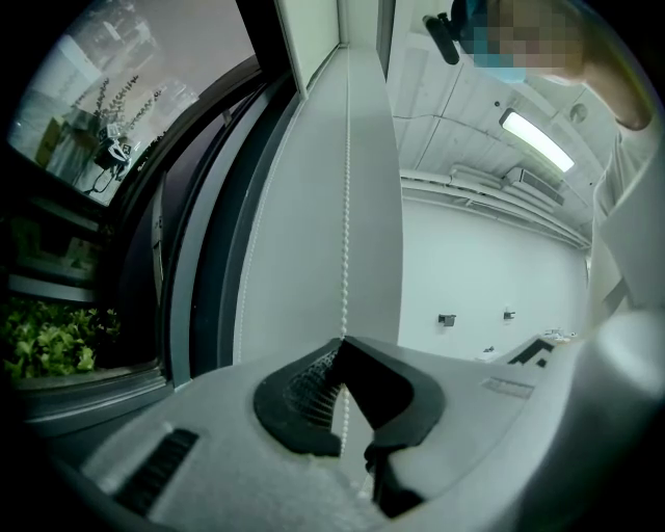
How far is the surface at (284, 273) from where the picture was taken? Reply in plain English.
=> The z-distance from the camera to the surface at (284, 273) is 21 cm.
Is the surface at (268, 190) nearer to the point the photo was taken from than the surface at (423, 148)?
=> yes
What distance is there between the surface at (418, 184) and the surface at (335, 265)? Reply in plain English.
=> The segment joining the surface at (418, 184) and the surface at (335, 265) has a length of 182 cm.
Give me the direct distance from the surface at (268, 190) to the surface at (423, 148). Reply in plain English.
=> A string stretched from the surface at (268, 190) to the surface at (423, 148) would measure 193 cm.
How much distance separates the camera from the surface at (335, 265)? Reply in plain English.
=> Relative to the camera, the surface at (335, 265) sits at a depth of 20 cm.
